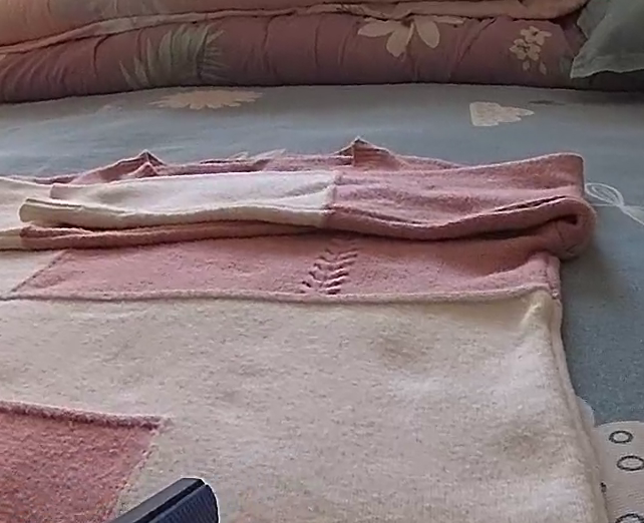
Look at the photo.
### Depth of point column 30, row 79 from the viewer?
45.4 in

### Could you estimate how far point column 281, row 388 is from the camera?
11.0 in

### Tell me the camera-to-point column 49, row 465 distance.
9.5 in

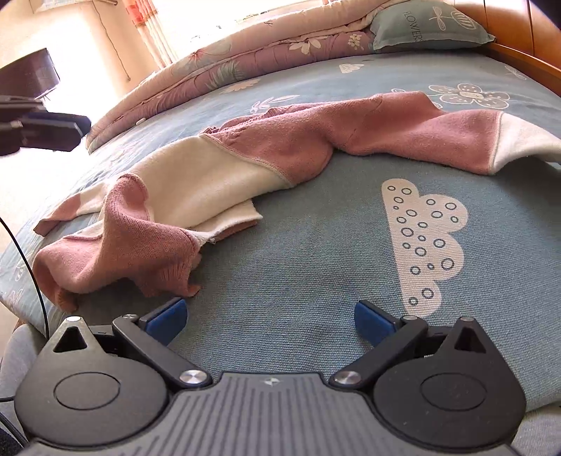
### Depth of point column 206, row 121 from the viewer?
22.2 in

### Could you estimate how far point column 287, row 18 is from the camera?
27.5 in

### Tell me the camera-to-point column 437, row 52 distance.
21.1 in

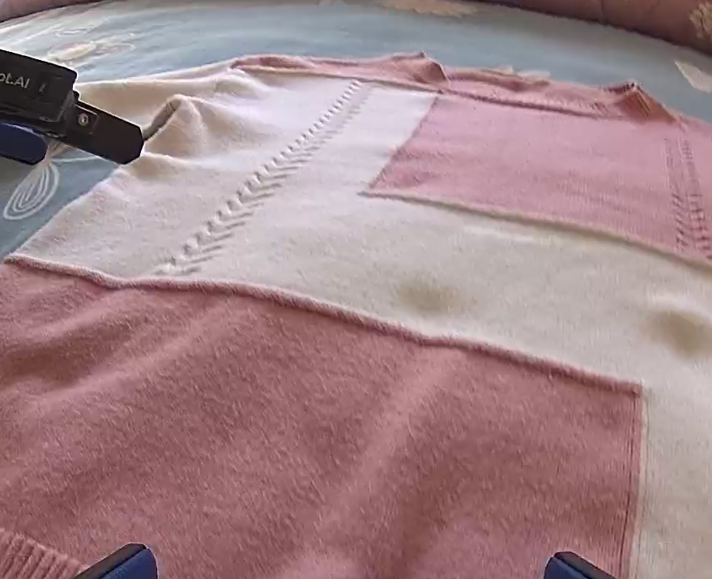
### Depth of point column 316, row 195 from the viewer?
12.1 in

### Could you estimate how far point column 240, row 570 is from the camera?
5.8 in

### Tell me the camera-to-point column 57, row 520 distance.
6.2 in

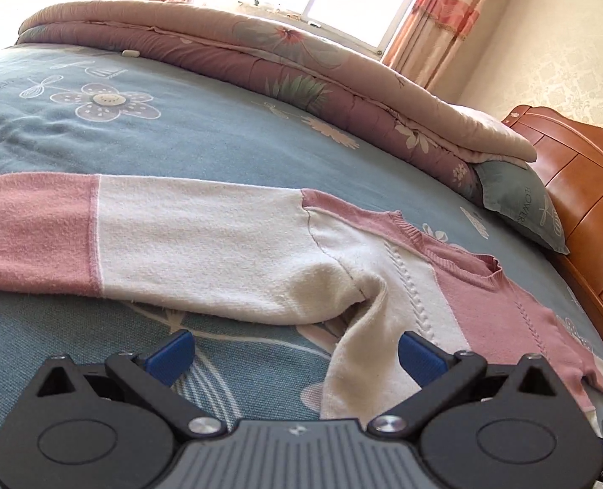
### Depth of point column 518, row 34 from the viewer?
58.8 in

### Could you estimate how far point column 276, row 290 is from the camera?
7.7 in

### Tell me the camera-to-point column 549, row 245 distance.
32.4 in

